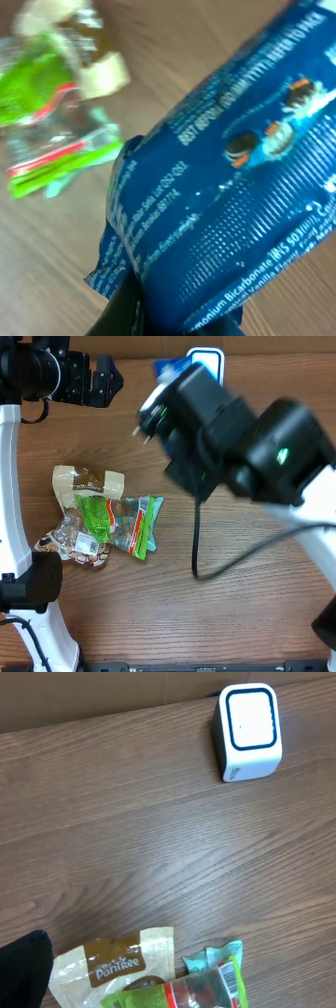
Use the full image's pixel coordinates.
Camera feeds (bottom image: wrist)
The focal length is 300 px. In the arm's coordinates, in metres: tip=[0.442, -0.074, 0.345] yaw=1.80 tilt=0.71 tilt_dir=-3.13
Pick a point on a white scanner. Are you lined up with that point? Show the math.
White scanner: pixel (248, 729)
Where the gripper would land if lowered vertically: (160, 920)
Gap right in the picture ≈ 0.112 m
Gap up in the picture ≈ 0.272 m
Picture right, in the arm's axes = (cos(yaw), sin(yaw)) = (cos(1.80), sin(1.80)) = (-0.227, 0.974)
Picture up, in the arm's axes = (-sin(yaw), cos(yaw)) = (-0.974, -0.227)
Move = gap right × picture right + gap up × picture up = 0.112 × (-0.227, 0.974) + 0.272 × (-0.974, -0.227) = (-0.290, 0.047) m
Target = tip + move = (0.442, -0.074) + (-0.290, 0.047) = (0.152, -0.027) m
Length of the move = √((-0.290)² + 0.047²) = 0.294 m
Lined up (within 0.02 m)? 0.294 ≥ 0.02, so no
